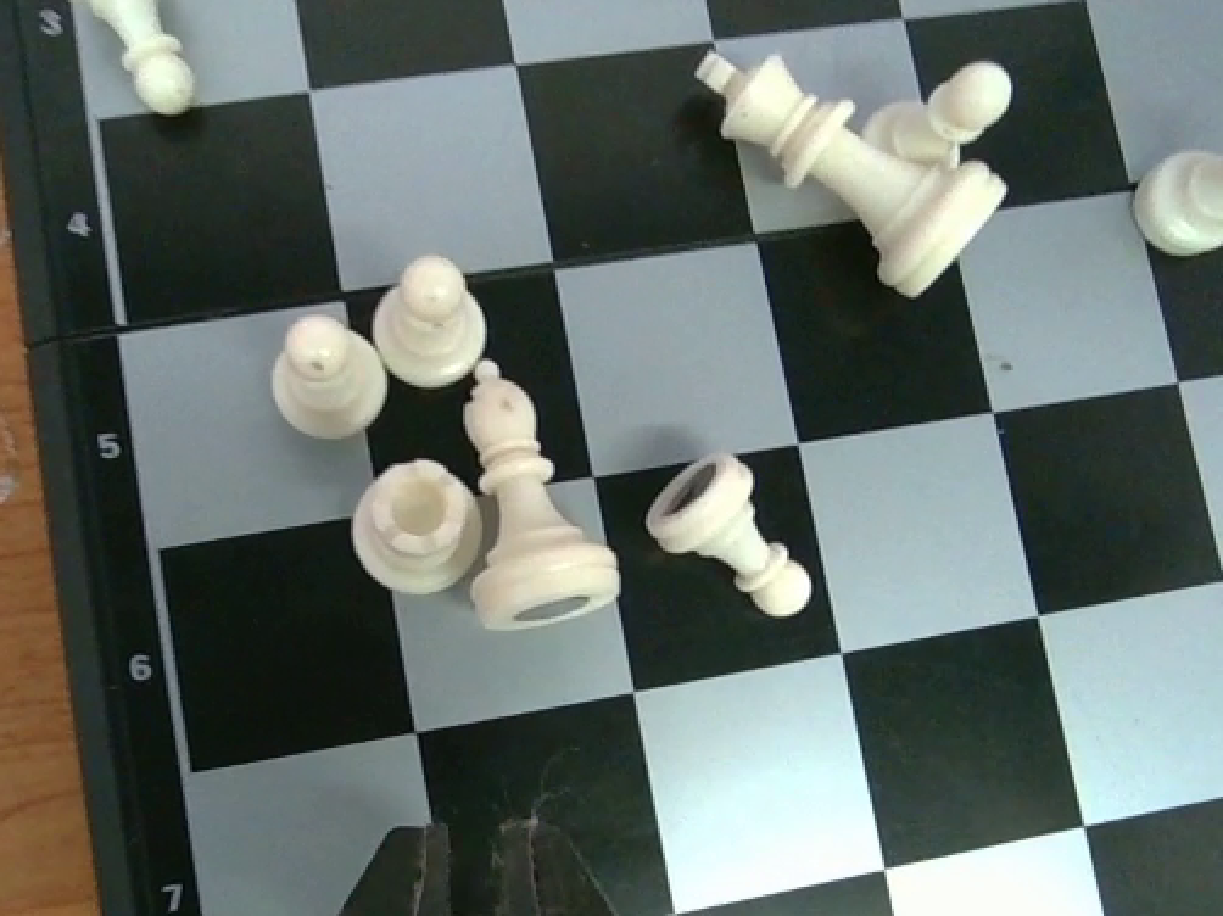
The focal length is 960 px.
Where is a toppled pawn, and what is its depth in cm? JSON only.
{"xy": [702, 515], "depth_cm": 12.5}
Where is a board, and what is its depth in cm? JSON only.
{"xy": [917, 834], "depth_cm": 13.8}
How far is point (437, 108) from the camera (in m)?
0.14
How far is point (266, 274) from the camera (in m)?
0.14
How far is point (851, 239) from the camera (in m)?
0.15
